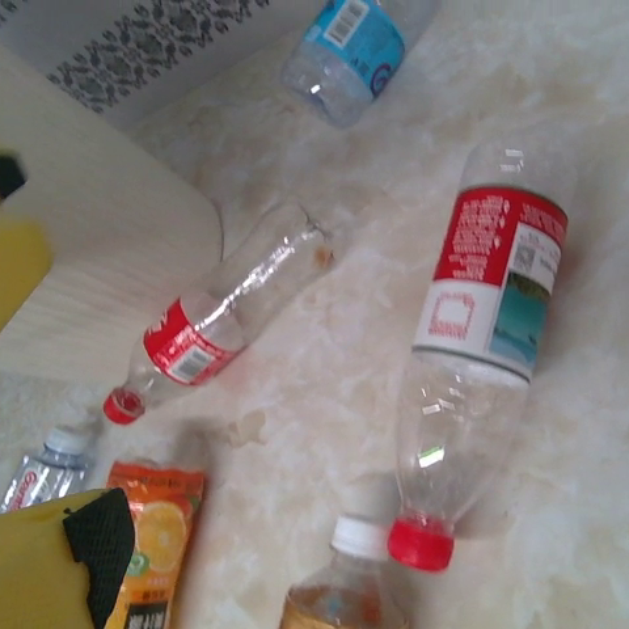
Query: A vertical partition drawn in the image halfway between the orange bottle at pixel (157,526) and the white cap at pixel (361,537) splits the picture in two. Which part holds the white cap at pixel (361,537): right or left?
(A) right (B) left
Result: A
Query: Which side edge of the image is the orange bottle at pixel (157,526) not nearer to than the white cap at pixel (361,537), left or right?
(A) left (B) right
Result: B
